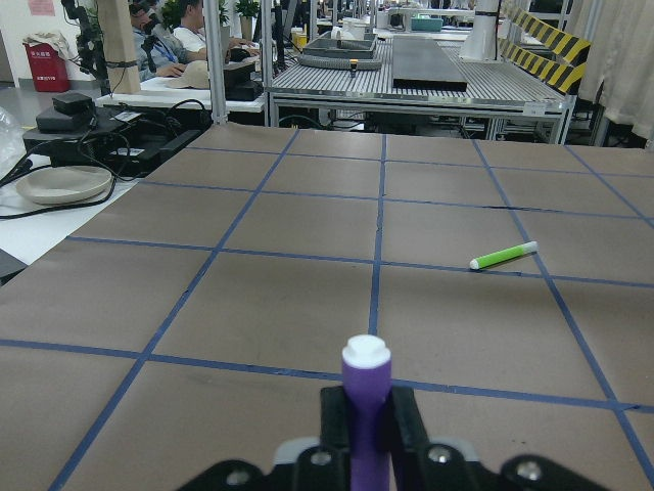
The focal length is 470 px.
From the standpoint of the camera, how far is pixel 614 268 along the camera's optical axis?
688 mm

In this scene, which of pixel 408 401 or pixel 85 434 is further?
pixel 85 434

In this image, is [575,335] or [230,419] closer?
[230,419]

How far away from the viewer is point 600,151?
123.0 centimetres

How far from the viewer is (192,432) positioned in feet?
1.328

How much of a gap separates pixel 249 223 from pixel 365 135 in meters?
0.605

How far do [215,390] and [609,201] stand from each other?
0.839 m

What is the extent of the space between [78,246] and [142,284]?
0.156 metres

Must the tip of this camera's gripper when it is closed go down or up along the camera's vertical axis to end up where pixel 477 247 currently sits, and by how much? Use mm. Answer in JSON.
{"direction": "up", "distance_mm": 55}

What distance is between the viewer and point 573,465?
39.1cm

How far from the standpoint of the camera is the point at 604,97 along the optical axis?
1865mm

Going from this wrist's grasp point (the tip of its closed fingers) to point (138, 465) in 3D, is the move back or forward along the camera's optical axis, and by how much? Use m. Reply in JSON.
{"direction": "forward", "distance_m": 0.213}

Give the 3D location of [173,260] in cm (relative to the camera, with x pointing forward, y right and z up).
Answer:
(65.5, -21.9, -2.2)

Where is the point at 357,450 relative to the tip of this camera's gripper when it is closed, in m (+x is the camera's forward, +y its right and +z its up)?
(-0.011, -0.004, -0.007)

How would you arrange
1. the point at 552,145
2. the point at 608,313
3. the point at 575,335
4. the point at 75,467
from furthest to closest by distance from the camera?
the point at 552,145
the point at 608,313
the point at 575,335
the point at 75,467

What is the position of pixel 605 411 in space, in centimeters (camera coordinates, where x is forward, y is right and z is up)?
(44.5, 25.9, -15.8)

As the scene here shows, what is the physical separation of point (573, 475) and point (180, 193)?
2.756 ft

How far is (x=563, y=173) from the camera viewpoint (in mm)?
1065

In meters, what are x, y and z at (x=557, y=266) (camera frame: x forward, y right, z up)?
(0.687, 0.328, -0.032)

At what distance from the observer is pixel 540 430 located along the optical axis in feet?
1.387

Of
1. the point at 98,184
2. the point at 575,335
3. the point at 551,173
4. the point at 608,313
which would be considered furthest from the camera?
the point at 551,173

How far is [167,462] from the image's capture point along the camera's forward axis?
0.376 m

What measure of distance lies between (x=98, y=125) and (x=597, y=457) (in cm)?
119.2

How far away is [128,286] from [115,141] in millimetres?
685

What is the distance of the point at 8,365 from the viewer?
463 millimetres

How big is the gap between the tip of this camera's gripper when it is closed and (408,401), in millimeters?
21

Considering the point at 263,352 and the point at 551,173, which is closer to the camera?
the point at 263,352
